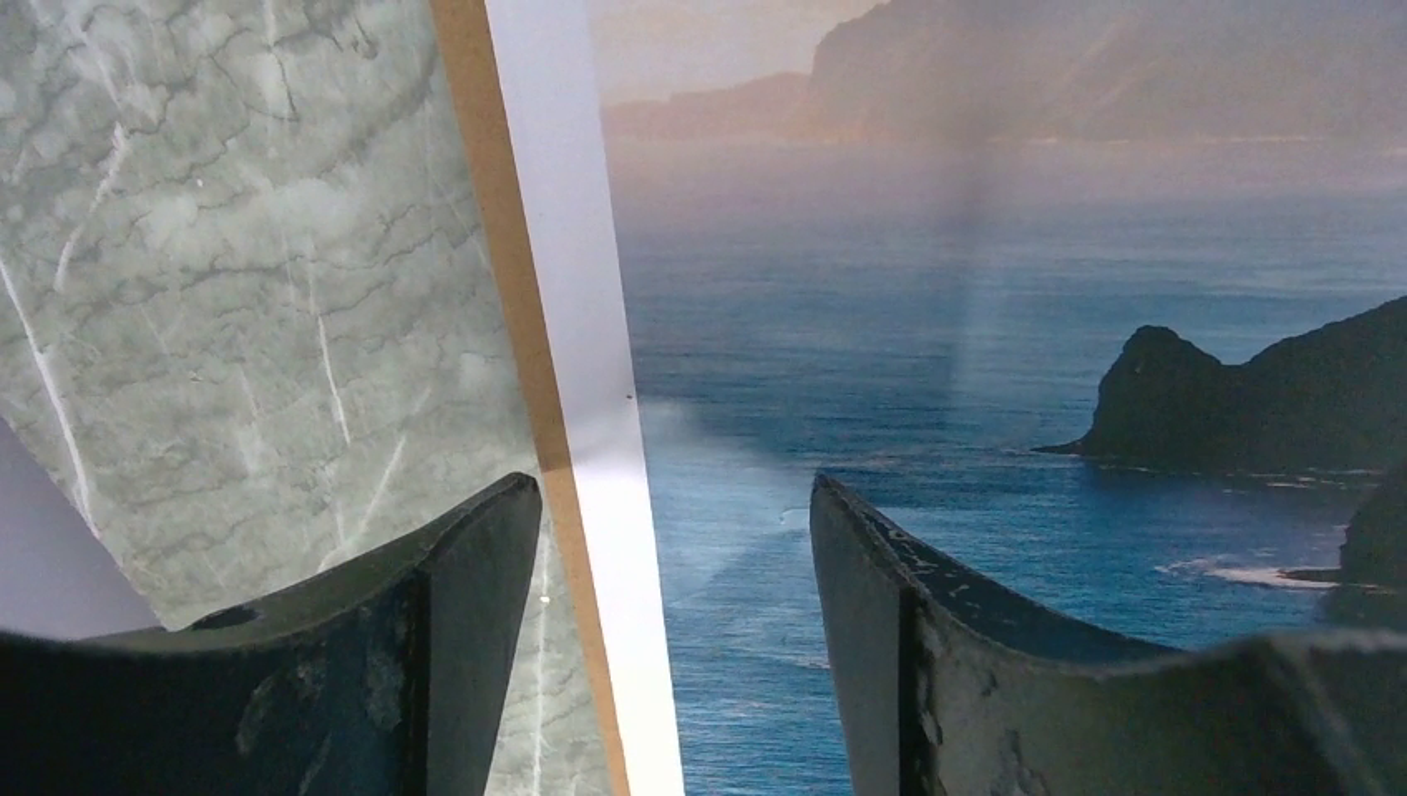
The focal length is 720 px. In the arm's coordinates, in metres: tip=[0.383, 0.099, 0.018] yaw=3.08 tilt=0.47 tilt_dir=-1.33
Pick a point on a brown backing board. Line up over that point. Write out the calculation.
Brown backing board: pixel (501, 249)
Where the gripper would land: (677, 472)
Gap right in the image ≈ -0.034 m
Gap up in the image ≈ 0.047 m
Image right, in the arm's axes = (cos(yaw), sin(yaw)) = (cos(3.08), sin(3.08)) = (-0.998, 0.062)
Image up, in the arm's axes = (-sin(yaw), cos(yaw)) = (-0.062, -0.998)
Move = gap right · image right + gap up · image up = -0.034 · (-0.998, 0.062) + 0.047 · (-0.062, -0.998) = (0.031, -0.049) m
Target = tip + move = (0.383, 0.099) + (0.031, -0.049) = (0.414, 0.050) m
Distance to move = √(0.031² + (-0.049)²) = 0.058 m
Lined up before the move (within 0.02 m)? 0.058 ≥ 0.02, so no
